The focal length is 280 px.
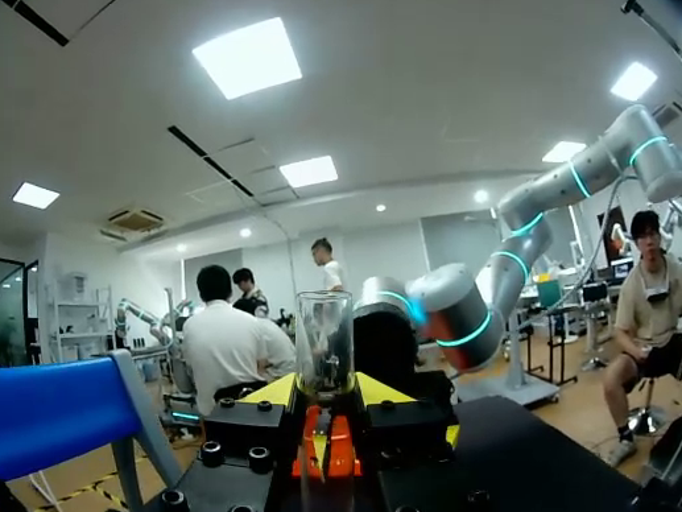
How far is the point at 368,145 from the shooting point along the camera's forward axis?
2.852 meters

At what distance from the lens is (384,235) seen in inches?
213.83

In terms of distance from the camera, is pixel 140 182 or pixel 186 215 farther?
pixel 186 215

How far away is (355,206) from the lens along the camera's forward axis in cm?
435.0

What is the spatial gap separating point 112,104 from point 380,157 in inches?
109.79

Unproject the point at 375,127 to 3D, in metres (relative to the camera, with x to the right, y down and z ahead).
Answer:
(0.345, -1.252, 2.514)

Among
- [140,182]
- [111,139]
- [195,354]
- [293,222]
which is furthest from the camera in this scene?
[293,222]

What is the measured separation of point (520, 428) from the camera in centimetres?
38.4

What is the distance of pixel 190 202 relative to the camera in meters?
3.325

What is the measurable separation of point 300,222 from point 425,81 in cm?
327.1

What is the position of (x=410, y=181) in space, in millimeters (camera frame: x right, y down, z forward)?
(1001, -1065, 3823)

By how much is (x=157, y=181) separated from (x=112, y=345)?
305.0cm

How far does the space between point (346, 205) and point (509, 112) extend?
8.874ft

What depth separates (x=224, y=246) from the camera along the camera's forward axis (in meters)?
5.371

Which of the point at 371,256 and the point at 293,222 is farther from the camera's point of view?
the point at 371,256

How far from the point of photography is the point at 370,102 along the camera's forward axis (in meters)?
2.124

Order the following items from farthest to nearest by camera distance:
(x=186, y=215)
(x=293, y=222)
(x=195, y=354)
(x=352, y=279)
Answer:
(x=352, y=279)
(x=293, y=222)
(x=186, y=215)
(x=195, y=354)

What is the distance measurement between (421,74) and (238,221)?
10.806 ft

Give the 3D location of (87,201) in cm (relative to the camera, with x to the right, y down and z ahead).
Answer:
(-308.3, -74.1, 234.1)

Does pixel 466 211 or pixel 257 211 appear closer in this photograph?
pixel 257 211

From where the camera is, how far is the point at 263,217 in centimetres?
415.4

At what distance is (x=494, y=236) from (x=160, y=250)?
674.7cm

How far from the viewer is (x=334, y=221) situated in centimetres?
493.5
